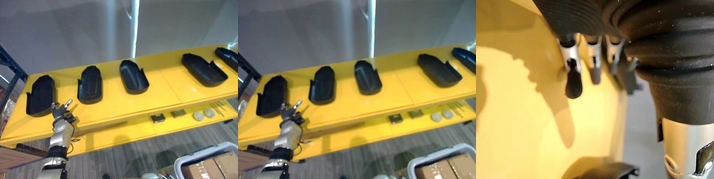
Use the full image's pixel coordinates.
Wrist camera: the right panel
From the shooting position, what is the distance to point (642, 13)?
0.159ft

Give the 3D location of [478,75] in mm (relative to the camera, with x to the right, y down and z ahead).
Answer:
(-67, -10, 62)

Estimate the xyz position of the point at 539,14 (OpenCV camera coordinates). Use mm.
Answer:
(-50, -66, 95)

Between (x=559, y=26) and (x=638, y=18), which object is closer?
(x=638, y=18)

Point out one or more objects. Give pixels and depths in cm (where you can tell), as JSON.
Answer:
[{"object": "black housing", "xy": [600, 171]}, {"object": "yellow shelf", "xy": [517, 127], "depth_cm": 7.8}]

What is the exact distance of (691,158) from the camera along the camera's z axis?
0.063 m

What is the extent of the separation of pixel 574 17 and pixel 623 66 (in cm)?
9.1

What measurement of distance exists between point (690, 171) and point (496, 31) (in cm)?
14.5

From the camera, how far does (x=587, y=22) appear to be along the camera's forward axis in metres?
0.076

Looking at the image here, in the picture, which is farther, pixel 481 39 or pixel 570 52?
pixel 570 52

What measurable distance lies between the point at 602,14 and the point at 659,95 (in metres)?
0.056

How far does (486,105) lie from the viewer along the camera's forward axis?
6.5 cm

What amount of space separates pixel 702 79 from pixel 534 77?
10.4 cm

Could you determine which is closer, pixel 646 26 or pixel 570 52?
pixel 646 26

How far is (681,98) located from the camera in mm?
57

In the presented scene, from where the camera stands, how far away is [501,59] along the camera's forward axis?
0.073 metres

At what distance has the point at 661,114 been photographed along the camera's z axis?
68 mm

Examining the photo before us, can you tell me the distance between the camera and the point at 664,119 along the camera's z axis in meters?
0.069
